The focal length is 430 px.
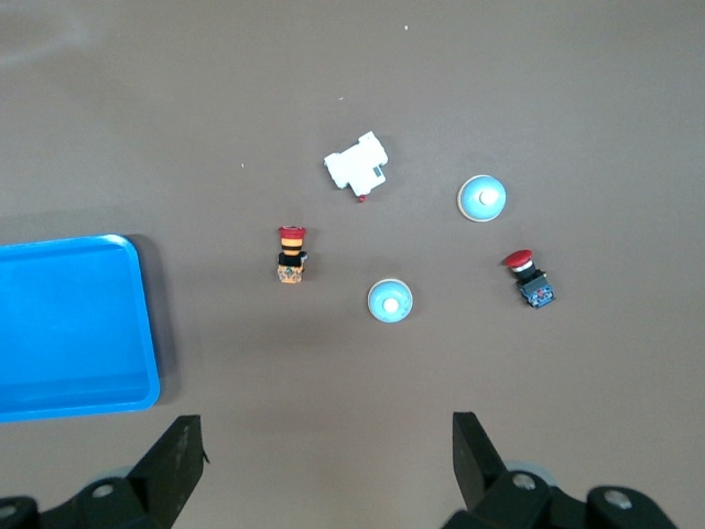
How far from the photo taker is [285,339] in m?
0.635

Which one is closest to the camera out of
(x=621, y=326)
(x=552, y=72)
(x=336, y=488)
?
(x=552, y=72)

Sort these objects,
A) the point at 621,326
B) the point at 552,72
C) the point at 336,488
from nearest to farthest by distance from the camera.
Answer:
the point at 552,72 → the point at 621,326 → the point at 336,488

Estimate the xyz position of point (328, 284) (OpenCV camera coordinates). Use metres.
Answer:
(-0.038, 0.027, 0.622)

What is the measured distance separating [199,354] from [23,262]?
296 millimetres

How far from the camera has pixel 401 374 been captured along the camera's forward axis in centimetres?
63.4

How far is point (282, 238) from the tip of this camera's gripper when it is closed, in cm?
44.2

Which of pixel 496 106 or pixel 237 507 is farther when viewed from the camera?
pixel 237 507

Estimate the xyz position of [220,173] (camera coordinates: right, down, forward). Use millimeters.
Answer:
(-191, -132, 608)

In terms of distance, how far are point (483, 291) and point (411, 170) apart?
20.1 cm

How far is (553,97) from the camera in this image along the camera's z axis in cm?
57.4

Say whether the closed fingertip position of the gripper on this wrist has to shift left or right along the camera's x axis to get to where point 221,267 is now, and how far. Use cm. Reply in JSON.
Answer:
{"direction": "left", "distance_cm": 18.4}

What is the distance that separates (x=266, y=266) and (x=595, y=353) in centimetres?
49.6

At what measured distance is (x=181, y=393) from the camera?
25.71 inches

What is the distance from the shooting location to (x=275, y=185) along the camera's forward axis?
607mm

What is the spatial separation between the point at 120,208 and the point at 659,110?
0.765 metres

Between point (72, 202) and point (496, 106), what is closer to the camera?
point (496, 106)

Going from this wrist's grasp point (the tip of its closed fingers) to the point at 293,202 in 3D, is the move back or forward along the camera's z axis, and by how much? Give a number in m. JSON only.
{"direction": "forward", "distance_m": 0.445}

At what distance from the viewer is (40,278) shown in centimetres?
63.6

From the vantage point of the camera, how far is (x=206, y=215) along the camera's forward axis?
616mm

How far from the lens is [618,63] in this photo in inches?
22.20

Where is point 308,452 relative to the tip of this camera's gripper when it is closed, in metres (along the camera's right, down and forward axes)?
(-0.060, 0.228, 0.493)

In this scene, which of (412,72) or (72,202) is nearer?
(412,72)

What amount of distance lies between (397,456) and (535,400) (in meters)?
0.225

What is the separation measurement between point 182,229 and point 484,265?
17.30 inches

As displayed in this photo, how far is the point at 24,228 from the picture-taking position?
0.629 metres

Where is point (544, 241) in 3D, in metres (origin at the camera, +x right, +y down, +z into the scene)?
(0.268, -0.034, 0.599)
